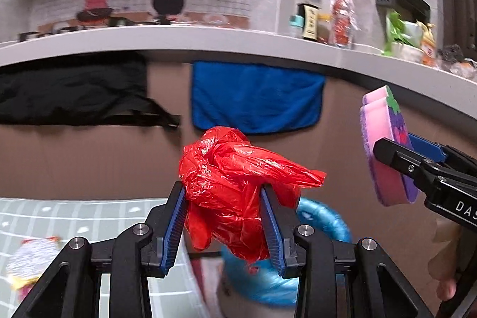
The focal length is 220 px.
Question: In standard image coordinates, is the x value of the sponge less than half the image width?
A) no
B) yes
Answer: A)

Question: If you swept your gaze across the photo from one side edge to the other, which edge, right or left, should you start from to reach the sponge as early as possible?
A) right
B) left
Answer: A)

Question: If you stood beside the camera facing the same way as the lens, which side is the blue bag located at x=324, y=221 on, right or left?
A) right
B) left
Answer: A)

